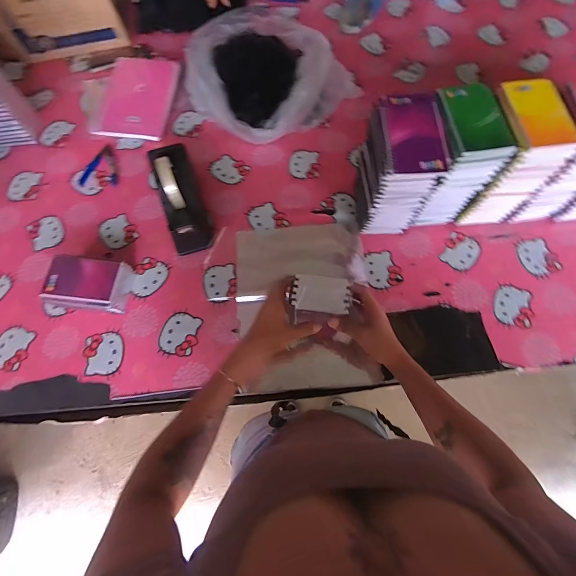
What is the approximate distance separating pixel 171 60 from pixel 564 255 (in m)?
1.01

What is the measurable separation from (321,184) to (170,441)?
574 millimetres

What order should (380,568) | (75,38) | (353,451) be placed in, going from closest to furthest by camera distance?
(380,568)
(353,451)
(75,38)

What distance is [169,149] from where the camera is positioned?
2.018 ft

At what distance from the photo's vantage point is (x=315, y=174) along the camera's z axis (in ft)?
2.36

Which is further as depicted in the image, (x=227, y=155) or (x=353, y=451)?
(x=227, y=155)

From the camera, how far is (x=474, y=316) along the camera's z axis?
0.60m

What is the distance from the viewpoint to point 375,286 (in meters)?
0.63

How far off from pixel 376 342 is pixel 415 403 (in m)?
0.11

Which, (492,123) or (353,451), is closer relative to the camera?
(353,451)

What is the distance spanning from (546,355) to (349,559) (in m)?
0.58

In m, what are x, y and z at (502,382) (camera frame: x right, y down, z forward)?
(1.019, 0.447, 1.503)

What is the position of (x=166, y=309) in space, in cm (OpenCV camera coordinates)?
(-23.8, 4.2, 62.3)

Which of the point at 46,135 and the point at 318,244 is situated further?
the point at 46,135

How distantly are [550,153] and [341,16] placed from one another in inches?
27.48

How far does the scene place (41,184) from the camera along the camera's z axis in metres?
0.73

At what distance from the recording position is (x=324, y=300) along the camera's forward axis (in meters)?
0.49

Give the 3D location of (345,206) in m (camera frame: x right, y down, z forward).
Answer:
(0.126, -0.177, 0.690)

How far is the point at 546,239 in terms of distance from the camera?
2.167 ft

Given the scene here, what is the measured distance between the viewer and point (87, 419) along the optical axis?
56.7cm

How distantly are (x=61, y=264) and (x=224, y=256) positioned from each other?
300 mm

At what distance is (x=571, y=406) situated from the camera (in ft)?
4.80

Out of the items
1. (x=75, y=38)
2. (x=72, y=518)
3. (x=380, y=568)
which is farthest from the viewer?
(x=72, y=518)
